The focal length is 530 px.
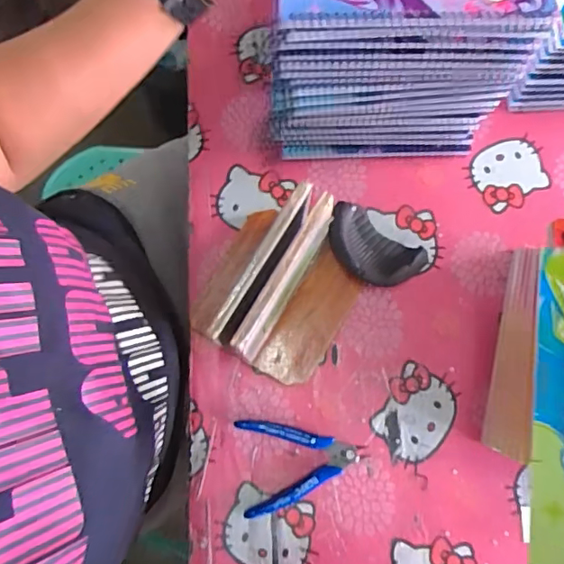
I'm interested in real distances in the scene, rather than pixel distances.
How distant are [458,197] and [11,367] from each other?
458mm

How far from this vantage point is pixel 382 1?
1.237ft

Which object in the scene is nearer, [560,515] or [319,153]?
[560,515]

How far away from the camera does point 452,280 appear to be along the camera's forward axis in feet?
1.763

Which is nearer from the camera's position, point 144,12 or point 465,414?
point 144,12

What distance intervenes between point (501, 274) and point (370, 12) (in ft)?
0.972

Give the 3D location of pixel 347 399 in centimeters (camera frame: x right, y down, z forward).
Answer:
(6.3, 11.4, 50.9)

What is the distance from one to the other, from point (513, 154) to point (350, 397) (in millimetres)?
317

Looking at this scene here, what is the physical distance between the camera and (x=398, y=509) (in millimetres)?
484

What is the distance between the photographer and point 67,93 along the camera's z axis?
376 millimetres

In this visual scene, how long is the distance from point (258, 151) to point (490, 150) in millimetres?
251

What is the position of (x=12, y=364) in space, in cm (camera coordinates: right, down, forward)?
(-13.2, 4.0, 25.7)

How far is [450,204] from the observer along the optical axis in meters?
0.555

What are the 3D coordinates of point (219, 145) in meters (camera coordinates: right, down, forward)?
(-0.068, -0.148, 0.572)

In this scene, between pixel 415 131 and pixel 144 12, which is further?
pixel 415 131

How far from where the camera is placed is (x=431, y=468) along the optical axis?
0.493m

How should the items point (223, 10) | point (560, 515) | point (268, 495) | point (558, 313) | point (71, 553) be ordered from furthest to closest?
point (223, 10) > point (268, 495) > point (558, 313) > point (560, 515) > point (71, 553)

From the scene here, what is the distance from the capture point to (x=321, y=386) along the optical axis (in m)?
0.512

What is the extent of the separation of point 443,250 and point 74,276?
1.227 ft

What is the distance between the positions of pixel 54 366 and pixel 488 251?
17.08 inches

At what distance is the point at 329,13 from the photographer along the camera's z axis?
37.7 centimetres

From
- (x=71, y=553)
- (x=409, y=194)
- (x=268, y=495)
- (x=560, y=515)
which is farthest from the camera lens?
(x=409, y=194)

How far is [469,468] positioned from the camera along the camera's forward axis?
1.619 feet
